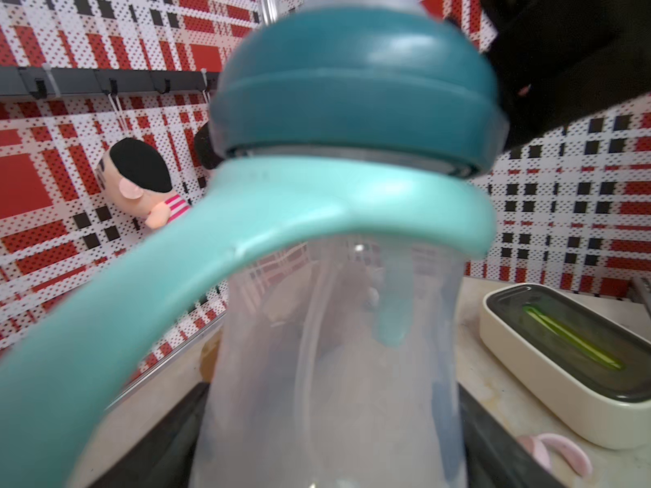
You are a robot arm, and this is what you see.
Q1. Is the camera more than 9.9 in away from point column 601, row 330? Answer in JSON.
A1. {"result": true}

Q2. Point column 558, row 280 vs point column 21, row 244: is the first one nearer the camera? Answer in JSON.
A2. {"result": false}

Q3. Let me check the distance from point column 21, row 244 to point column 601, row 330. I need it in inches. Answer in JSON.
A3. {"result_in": 30.8}

